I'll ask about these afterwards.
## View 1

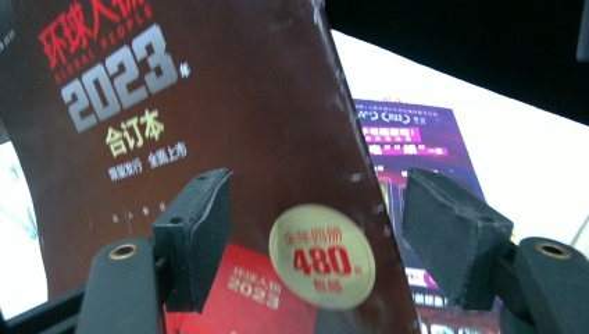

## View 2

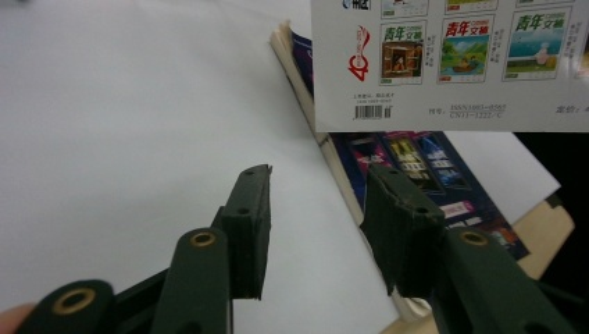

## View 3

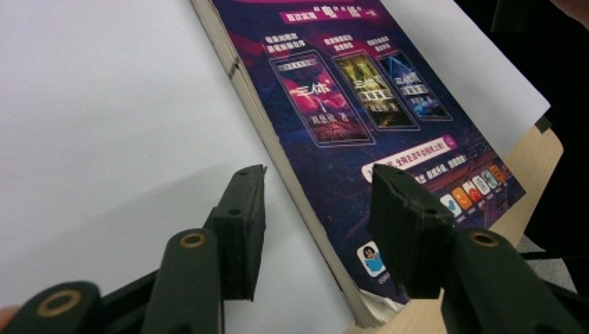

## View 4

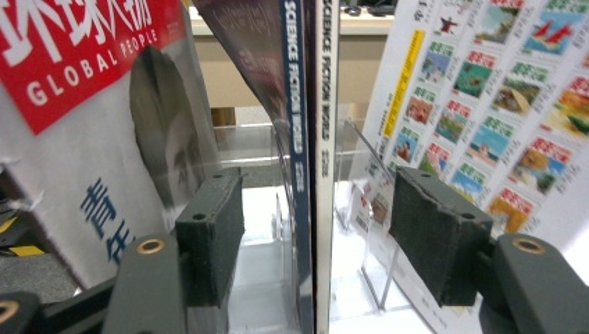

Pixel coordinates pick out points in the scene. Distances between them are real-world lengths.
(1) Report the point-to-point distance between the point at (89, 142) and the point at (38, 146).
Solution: 0.023 meters
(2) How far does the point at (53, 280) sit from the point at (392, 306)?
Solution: 1.234 meters
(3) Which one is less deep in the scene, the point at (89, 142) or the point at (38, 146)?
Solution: the point at (38, 146)
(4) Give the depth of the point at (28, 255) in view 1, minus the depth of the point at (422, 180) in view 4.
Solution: 0.168 meters
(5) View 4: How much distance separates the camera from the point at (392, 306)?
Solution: 0.270 meters
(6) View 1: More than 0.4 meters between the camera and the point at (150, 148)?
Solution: nope
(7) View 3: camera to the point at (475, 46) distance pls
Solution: 0.361 meters
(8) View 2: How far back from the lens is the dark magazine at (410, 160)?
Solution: 0.272 meters
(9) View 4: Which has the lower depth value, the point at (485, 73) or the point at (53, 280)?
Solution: the point at (485, 73)
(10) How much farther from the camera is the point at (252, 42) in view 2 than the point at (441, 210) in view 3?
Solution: 0.204 meters
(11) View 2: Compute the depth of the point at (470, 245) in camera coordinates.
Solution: 0.065 meters
